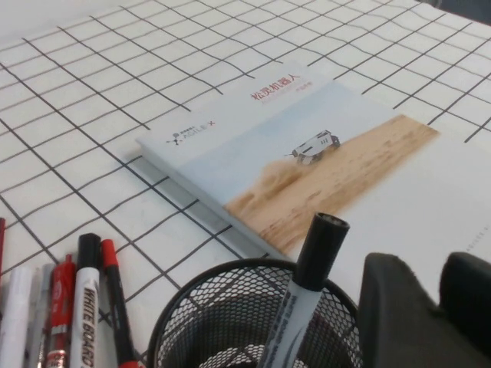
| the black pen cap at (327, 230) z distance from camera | 191mm |
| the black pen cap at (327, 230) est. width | 14mm |
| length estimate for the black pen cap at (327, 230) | 32mm |
